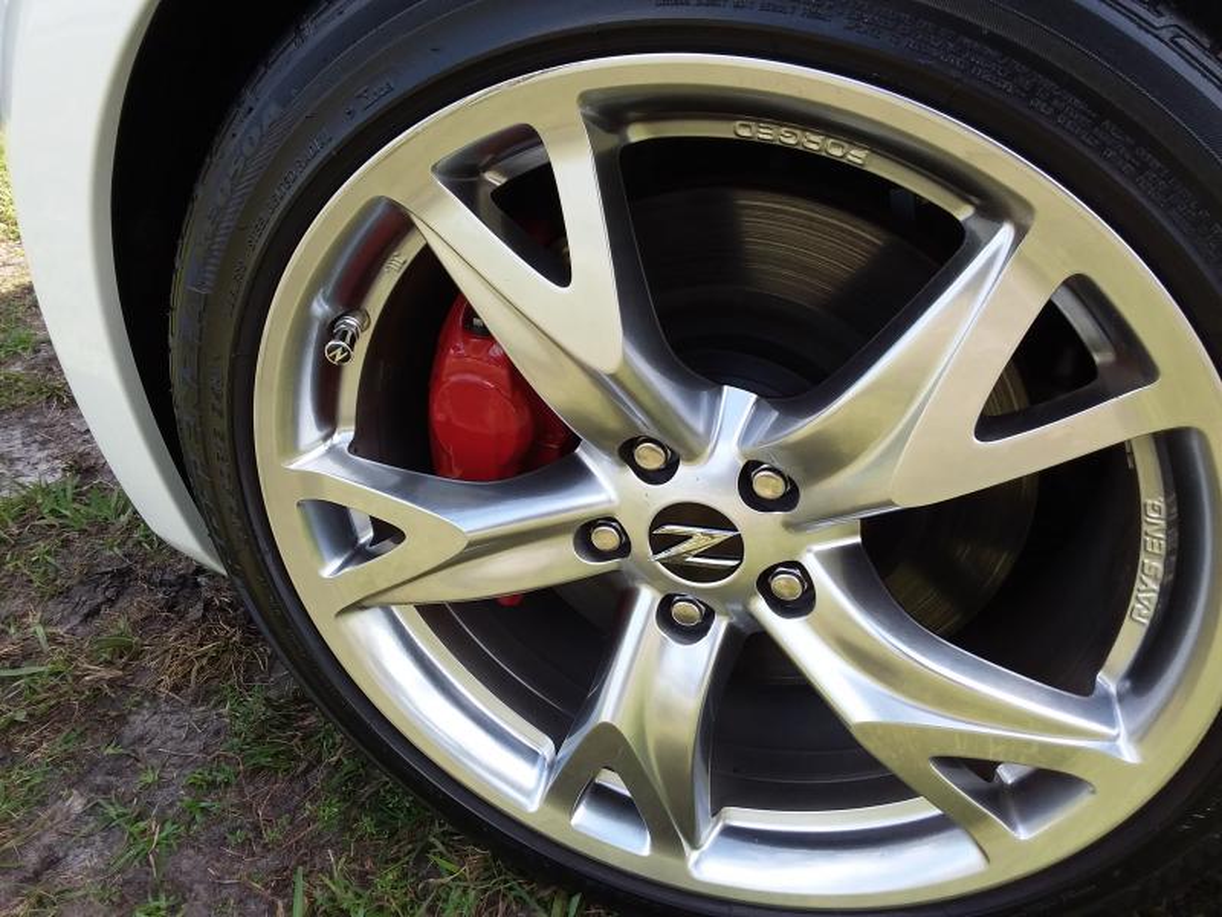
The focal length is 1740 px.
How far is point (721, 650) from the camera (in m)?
1.084
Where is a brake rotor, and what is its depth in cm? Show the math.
Pixel: (801, 333)
Opposite edges: (694, 190), (999, 584)
Span in the image = sqrt((999 - 694)^2 + (584 - 190)^2) = 498 px
Physical span: about 31.7 cm
Distance = focal length * physical span / span in the image = 1740 * 31.7 / 498 = 110.8 cm
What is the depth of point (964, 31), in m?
0.886
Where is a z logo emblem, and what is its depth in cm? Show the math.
Pixel: (695, 546)
Opposite edges: (653, 534), (740, 560)
Span in the image = sqrt((740 - 653)^2 + (560 - 534)^2) = 91 px
Physical span: about 5.5 cm
Distance = focal length * physical span / span in the image = 1740 * 5.5 / 91 = 105.2 cm
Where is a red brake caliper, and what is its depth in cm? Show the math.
Pixel: (488, 410)
Opposite edges: (451, 309), (521, 599)
Span in the image = sqrt((521 - 451)^2 + (599 - 309)^2) = 298 px
Physical span: about 19.3 cm
Distance = focal length * physical span / span in the image = 1740 * 19.3 / 298 = 112.7 cm
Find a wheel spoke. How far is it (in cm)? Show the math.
Pixel: (943, 396)
Opposite edges: (787, 469), (1157, 384)
Span in the image = sqrt((1157 - 787)^2 + (469 - 384)^2) = 380 px
Physical span: about 21.0 cm
Distance = focal length * physical span / span in the image = 1740 * 21.0 / 380 = 96.2 cm
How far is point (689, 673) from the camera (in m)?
1.088
